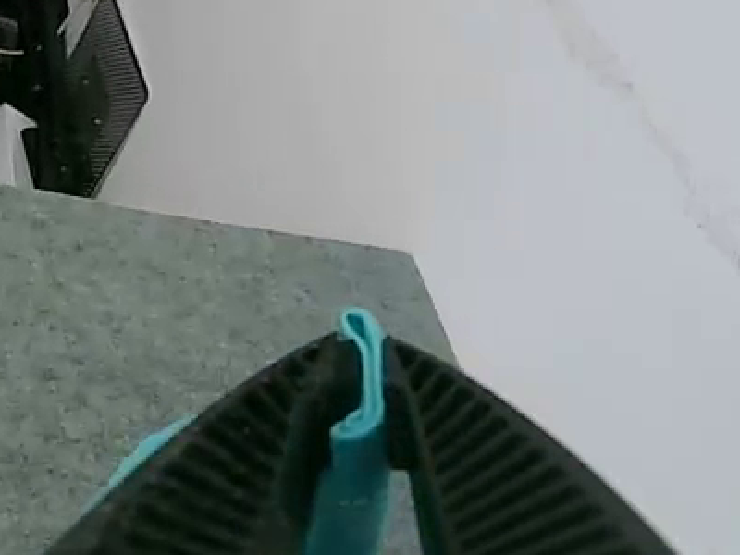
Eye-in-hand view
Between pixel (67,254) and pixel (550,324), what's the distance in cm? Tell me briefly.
Close to 30.9 centimetres.
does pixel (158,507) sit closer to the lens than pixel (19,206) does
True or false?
True.
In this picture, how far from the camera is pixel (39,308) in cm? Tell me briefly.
About 48.3 centimetres.
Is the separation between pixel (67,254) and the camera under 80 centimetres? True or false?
True.
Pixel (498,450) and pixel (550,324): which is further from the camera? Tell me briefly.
Farther: pixel (550,324)
